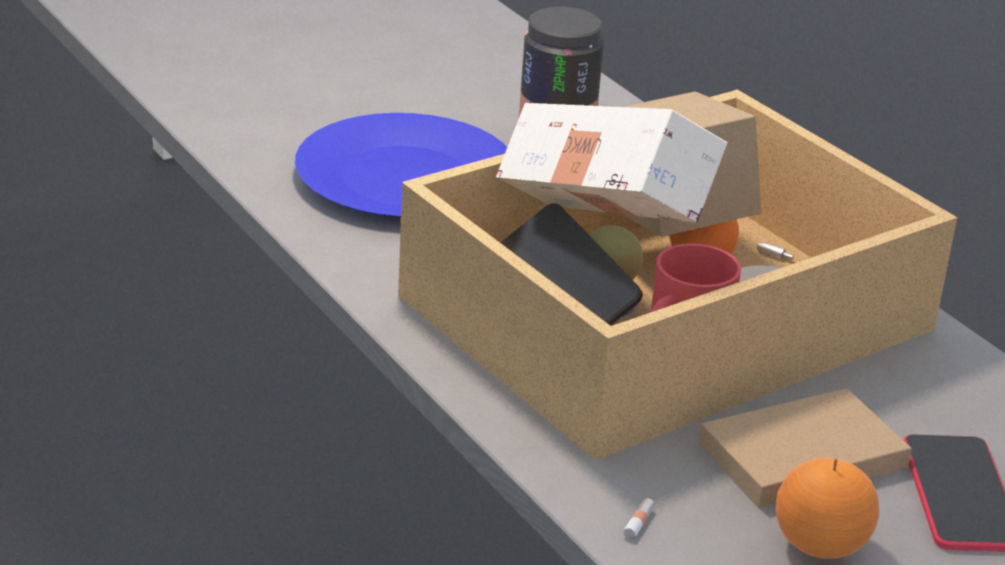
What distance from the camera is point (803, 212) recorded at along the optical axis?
1.963 metres

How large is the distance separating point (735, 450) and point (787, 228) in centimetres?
39.9

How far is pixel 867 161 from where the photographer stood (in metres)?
3.602

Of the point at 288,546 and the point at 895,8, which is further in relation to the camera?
the point at 895,8

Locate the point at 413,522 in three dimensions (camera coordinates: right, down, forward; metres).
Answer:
(-0.116, 0.313, 2.630)

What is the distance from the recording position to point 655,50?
12.991 feet

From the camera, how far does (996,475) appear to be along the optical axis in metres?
1.667

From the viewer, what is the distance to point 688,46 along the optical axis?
156.91 inches

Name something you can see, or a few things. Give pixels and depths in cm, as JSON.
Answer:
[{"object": "plate", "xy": [387, 156], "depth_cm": 209.9}, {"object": "plug", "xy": [774, 251], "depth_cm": 196.0}]

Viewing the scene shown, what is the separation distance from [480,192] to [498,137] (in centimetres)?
31.6

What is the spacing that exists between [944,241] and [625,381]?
367mm

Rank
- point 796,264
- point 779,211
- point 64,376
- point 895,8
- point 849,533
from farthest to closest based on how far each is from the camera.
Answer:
1. point 895,8
2. point 64,376
3. point 779,211
4. point 796,264
5. point 849,533

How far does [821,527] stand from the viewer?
60.25 inches

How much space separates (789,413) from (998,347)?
4.847ft

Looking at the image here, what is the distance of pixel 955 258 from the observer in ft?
10.883

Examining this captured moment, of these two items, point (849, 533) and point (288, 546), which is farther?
point (288, 546)

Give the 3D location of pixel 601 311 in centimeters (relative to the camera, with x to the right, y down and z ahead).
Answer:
(8.6, 2.5, 174.6)

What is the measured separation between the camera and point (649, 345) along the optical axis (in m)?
1.639
